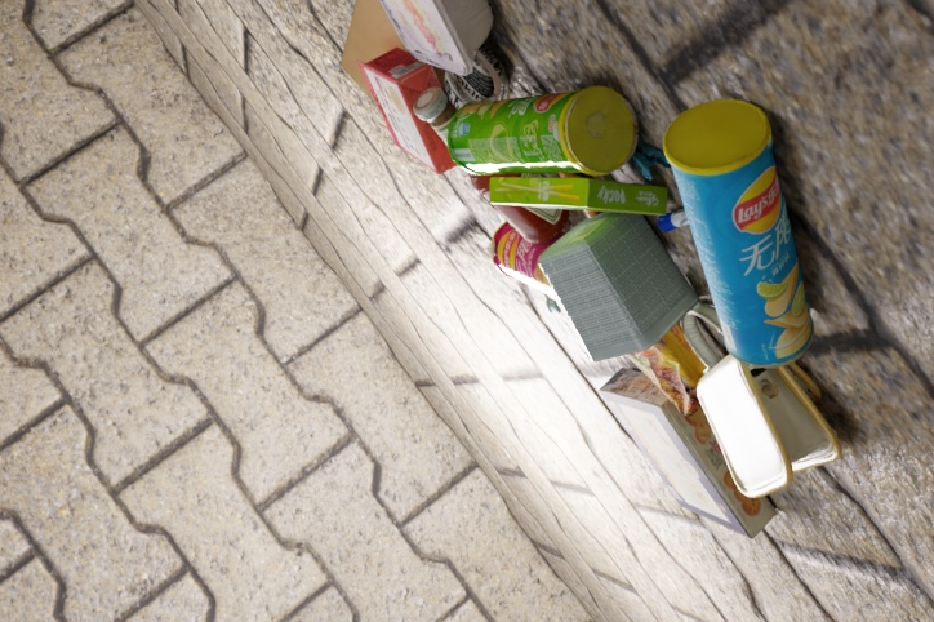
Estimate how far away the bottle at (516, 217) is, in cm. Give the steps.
Edges: (417, 99), (555, 238)
Physical span: about 19.5 cm
Span in the image = sqrt((555 - 417)^2 + (238 - 99)^2) = 196 px
Focal length: about 1180 px
Depth = focal length * physical span / span in the image = 1180 * 19.5 / 196 = 117.4 cm
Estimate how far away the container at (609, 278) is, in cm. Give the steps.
Edges: (577, 225), (656, 343)
Physical span: about 12.9 cm
Span in the image = sqrt((656 - 577)^2 + (343 - 225)^2) = 142 px
Depth = focal length * physical span / span in the image = 1180 * 12.9 / 142 = 107.2 cm
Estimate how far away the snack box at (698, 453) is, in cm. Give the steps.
Edges: (621, 368), (753, 536)
Physical span: about 24.0 cm
Span in the image = sqrt((753 - 621)^2 + (536 - 368)^2) = 214 px
Depth = focal length * physical span / span in the image = 1180 * 24.0 / 214 = 132.3 cm
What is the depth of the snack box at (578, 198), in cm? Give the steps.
Edges: (488, 188), (669, 199)
Physical span: about 15.8 cm
Span in the image = sqrt((669 - 488)^2 + (199 - 188)^2) = 181 px
Depth = focal length * physical span / span in the image = 1180 * 15.8 / 181 = 103.0 cm
